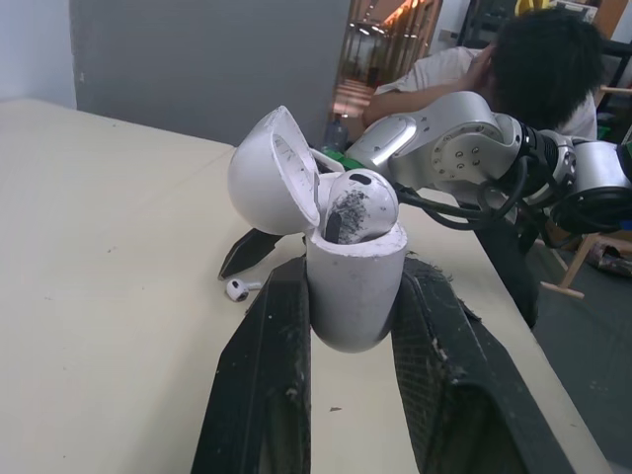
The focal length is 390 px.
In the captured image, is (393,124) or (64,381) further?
(393,124)

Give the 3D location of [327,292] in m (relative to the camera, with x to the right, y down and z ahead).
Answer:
(0.002, 0.011, 0.077)

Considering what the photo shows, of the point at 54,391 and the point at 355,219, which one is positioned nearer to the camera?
the point at 355,219

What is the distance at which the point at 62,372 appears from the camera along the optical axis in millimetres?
207

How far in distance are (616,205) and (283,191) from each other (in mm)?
314

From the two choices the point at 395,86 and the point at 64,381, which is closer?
the point at 64,381

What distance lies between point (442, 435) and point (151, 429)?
17.2 cm

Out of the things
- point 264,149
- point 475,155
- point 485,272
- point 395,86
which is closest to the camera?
point 264,149

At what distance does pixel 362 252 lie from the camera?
70mm

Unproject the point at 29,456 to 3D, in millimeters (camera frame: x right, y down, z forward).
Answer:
(-123, 95, 167)

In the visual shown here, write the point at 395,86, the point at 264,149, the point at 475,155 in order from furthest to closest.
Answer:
1. the point at 395,86
2. the point at 475,155
3. the point at 264,149

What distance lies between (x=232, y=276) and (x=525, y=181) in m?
0.235

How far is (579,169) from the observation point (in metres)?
0.297

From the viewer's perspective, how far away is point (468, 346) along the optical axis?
0.063 meters

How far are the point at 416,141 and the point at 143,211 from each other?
26.8cm

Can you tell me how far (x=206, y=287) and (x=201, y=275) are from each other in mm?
17

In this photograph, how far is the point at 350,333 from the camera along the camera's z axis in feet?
0.259

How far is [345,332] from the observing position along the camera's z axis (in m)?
0.079

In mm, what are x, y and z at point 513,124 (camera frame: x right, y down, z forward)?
(140, -80, 277)

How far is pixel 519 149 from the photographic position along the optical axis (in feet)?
0.922

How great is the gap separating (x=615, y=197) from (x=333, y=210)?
0.300 meters

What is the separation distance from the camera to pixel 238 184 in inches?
2.80

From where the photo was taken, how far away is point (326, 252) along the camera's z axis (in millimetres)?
72
